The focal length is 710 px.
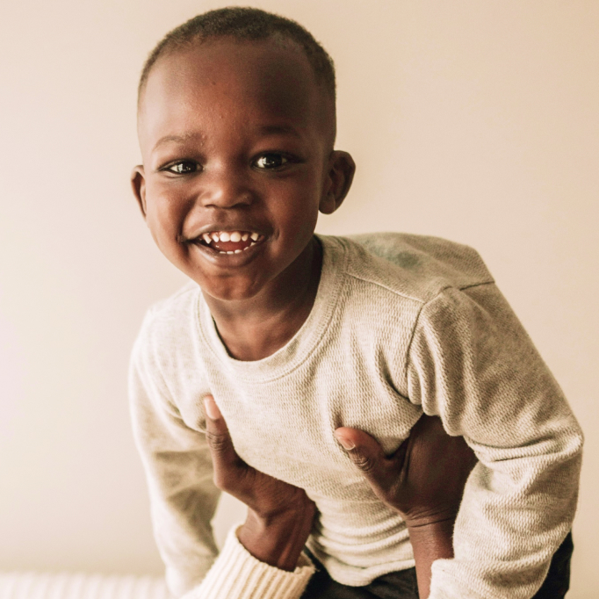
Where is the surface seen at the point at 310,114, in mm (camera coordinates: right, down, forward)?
(9, -153, 588)

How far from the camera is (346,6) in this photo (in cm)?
100

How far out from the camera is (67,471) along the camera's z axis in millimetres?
1339

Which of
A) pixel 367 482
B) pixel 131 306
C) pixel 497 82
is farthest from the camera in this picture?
pixel 131 306

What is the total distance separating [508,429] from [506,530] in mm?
97

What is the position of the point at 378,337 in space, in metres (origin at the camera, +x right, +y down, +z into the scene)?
(0.07, 0.03, 0.64)

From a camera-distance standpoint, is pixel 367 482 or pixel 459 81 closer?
pixel 367 482

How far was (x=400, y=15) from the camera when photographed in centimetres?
99

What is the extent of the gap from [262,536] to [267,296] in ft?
1.09

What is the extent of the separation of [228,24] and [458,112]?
54 cm

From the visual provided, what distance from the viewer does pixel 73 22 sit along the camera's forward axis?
3.35 ft

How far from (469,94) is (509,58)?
0.07 meters

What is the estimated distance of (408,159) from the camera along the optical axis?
107 cm

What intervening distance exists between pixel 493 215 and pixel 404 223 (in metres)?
0.14

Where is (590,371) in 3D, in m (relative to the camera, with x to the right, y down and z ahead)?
(0.48, 0.12, 1.16)

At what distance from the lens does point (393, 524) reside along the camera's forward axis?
81 cm

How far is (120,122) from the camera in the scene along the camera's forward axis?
1062 millimetres

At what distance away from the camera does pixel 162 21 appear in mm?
1010

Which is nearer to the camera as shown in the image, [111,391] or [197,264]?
[197,264]

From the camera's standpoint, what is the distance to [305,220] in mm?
593

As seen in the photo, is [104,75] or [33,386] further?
[33,386]

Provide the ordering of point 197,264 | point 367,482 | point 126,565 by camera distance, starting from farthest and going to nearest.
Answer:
point 126,565
point 367,482
point 197,264

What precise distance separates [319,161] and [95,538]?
3.54ft
